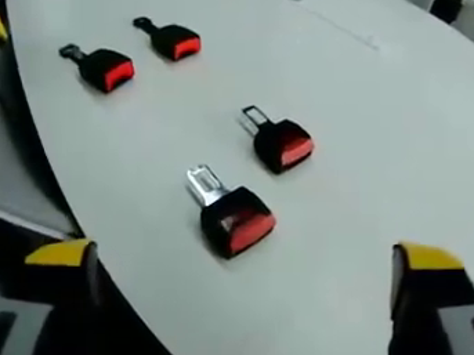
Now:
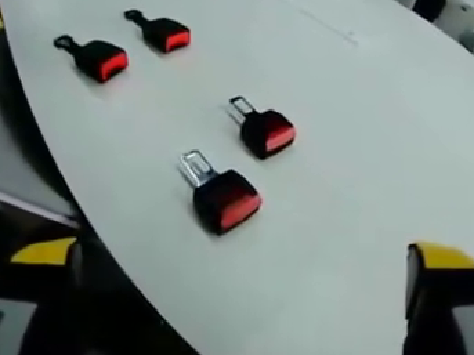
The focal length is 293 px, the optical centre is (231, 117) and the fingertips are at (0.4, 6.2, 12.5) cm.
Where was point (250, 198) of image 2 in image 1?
[263, 217]
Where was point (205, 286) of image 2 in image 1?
[211, 314]
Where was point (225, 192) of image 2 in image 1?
[236, 212]
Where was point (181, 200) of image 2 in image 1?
[188, 221]
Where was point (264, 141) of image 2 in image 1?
[279, 154]
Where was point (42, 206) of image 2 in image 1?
[40, 223]
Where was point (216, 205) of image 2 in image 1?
[225, 226]
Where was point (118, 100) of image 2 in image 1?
[123, 111]
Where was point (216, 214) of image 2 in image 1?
[225, 236]
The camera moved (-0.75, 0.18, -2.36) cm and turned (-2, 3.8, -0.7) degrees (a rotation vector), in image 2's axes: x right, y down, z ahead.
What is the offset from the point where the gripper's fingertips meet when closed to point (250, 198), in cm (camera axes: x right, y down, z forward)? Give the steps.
Same point in image 1: (263, 217)
Lens distortion: small
Without the rotation = (263, 217) rotated by (2, -3.8, 0.7) degrees = (242, 206)
Disparity in x = 242 - 250 = -8 px, too small to triangulate
Depth by eye ~ 25.2 cm
Right of the camera = (x - centre x) * depth / focal length = (250 - 231) * 25.2 / 293 = 1.6 cm
Down from the camera = (y - centre y) * depth / focal length = (198 - 117) * 25.2 / 293 = 7.0 cm
From the fingertips = (right, down, depth) - fingertips = (1.6, 7.0, 25.2) - (0.4, 6.2, 12.5) = (1.2, 0.8, 12.7) cm
If I closed now, would that point be between the fingertips? no
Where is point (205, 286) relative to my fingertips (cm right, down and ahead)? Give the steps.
Same point in image 1: (211, 314)
Lens distortion: large, but it has little effect on this depth
Without the rotation = (211, 314) rotated by (2, -3.8, 0.7) degrees = (190, 300)
Disparity in x = 190 - 205 = -15 px
Pixels from centre = 190 - 231 = -41 px
Depth = (focal length * move right - pixels from centre * move ahead) / disparity = (293 * (-0.75) - (-41) * (-2.36)) / (-15) = (-219.75 - 96.76) / (-15) = -316.51 / (-15) = 21.1 cm
Right of the camera ~ -2.2 cm
Down from the camera ~ 13.9 cm
From the fingertips = (right, down, depth) - fingertips = (-2.2, 13.9, 21.1) - (0.4, 6.2, 12.5) = (-2.6, 7.7, 8.6) cm
If I closed now, would that point be between the fingertips? no
